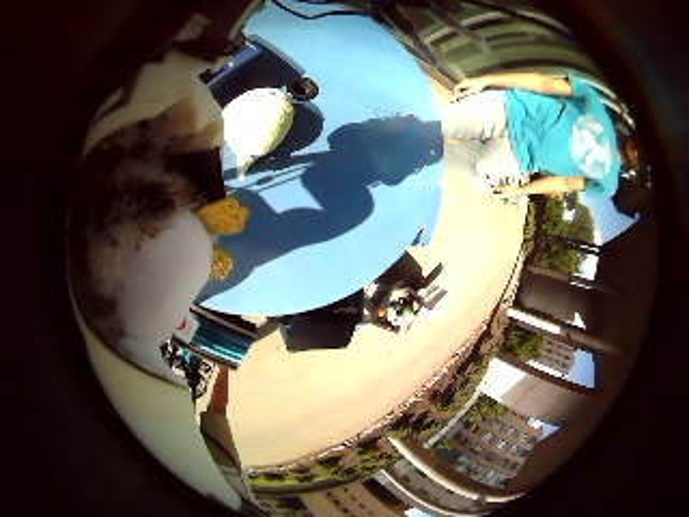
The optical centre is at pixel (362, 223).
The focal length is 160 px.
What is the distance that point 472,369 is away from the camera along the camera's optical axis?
395.1 centimetres

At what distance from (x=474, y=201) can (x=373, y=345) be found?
9.095 feet

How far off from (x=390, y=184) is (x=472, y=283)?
11.903 ft

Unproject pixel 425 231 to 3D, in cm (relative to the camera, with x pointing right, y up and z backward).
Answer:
(43.2, 5.3, -102.9)

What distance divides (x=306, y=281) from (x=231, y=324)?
0.249 meters

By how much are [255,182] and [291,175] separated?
0.077m

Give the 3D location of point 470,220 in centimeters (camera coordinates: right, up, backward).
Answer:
(188.2, 32.3, -242.3)

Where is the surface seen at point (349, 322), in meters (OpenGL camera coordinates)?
(-0.046, -0.383, -0.712)

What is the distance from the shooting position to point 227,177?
0.248 meters

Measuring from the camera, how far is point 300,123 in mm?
296

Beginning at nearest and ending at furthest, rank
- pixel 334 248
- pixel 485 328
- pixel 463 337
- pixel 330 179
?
pixel 330 179, pixel 334 248, pixel 463 337, pixel 485 328

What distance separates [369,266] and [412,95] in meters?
0.600

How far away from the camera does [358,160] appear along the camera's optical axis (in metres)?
0.385

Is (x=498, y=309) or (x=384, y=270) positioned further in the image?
(x=498, y=309)

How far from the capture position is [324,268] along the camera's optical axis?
392mm

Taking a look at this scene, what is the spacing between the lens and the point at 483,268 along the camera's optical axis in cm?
320.6

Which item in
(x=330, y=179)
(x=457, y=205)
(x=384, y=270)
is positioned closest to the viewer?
(x=330, y=179)

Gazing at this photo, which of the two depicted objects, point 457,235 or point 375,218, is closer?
point 375,218

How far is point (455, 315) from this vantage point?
2.871m

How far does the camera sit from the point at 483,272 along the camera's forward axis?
10.741ft

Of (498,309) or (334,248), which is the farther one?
(498,309)

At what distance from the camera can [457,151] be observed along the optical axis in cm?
69.3

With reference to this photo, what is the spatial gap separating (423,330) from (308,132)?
2.846 meters
